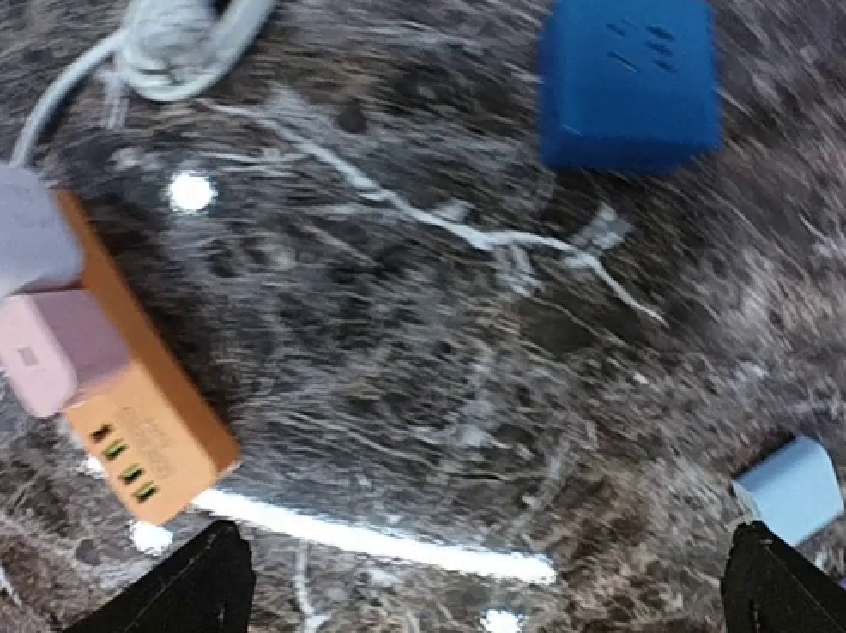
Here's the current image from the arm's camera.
Prompt: by how far is the dark-blue cube socket above or below the gripper axis in the wrist cam image
a: up by 54 millimetres b: down by 54 millimetres
Response: a

Prompt: Measure the sideways offset of the orange power strip from the jaws.
a: left by 133 millimetres b: right by 133 millimetres
Response: a

Prompt: What side-to-side motion aligns the claw with the dark-blue cube socket?
a: left by 47 millimetres b: right by 47 millimetres
Response: b

Prompt: Robot self-check: advance 200 millimetres in gripper direction; still short of the dark-blue cube socket?
a: Yes b: No
Response: b

